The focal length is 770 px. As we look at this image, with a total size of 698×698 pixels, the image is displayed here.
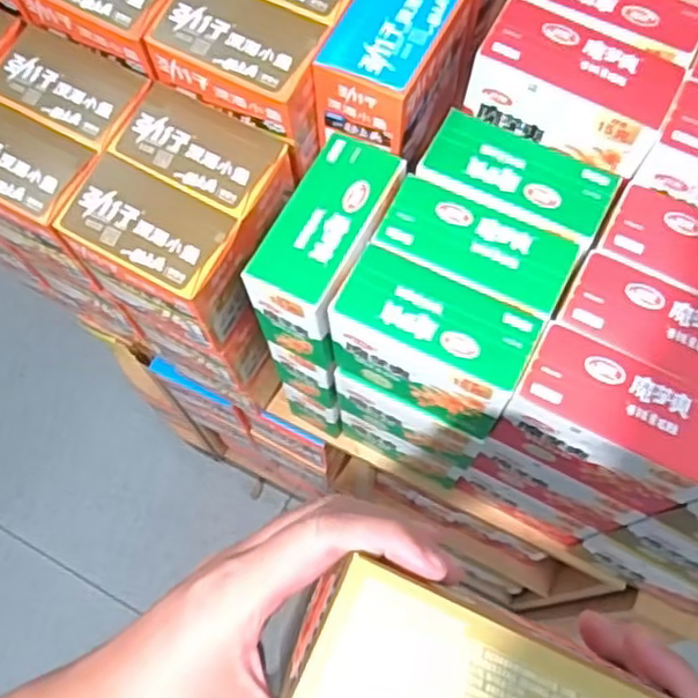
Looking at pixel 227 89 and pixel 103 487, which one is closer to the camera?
pixel 227 89

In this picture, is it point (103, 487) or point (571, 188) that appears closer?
point (571, 188)

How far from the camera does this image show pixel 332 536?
26.4 cm

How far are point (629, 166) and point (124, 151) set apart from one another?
0.372 m

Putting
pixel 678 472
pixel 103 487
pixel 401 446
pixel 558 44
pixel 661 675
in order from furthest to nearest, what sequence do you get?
1. pixel 103 487
2. pixel 401 446
3. pixel 558 44
4. pixel 678 472
5. pixel 661 675

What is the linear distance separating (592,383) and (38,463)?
1.359 meters

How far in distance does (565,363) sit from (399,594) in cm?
28.8

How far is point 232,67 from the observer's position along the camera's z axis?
0.549 m

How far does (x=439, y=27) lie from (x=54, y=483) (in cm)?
130.9

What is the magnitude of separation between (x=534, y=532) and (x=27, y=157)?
0.611 metres

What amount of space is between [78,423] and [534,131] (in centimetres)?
128.9

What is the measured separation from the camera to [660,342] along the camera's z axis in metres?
0.510

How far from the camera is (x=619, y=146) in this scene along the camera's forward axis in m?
0.545

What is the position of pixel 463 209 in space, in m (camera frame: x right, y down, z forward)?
(0.082, -0.099, 0.548)

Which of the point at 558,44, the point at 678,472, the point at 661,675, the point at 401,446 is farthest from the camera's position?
the point at 401,446

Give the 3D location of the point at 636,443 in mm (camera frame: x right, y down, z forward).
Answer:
(184, 61, 495)

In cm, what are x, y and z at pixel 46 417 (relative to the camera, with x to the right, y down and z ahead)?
(-64.4, 14.7, 162.6)

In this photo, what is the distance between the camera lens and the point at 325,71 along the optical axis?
1.802 feet

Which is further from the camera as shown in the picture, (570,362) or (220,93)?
(220,93)

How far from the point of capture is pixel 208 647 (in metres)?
0.261

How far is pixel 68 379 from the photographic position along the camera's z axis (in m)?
1.643

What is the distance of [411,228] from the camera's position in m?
0.545

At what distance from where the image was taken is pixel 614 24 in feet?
1.808
